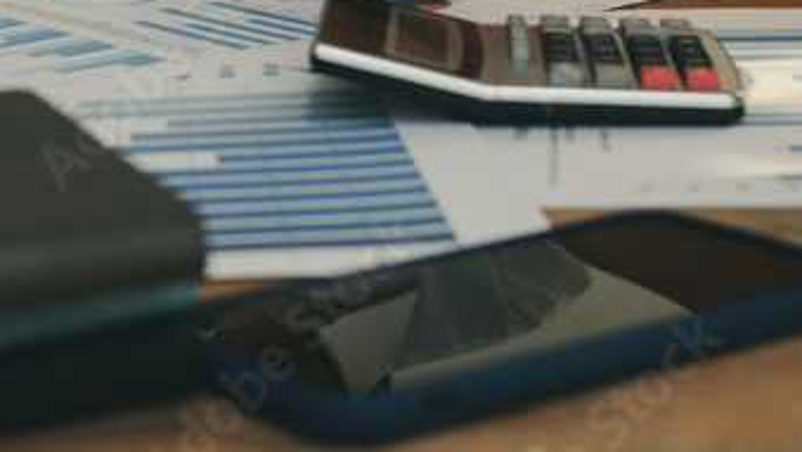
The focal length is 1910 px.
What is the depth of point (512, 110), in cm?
56.7
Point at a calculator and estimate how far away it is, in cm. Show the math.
Position in the image: (533, 65)
Endpoints: (315, 41), (741, 88)
Apparent span = √((741 − 315)² + (88 − 41)²) = 429 px
Physical span ≈ 12.9 cm
Distance = focal length × physical span / apparent span = 1910 × 12.9 / 429 = 57.4 cm
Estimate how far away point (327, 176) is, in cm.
53.4
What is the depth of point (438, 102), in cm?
57.0
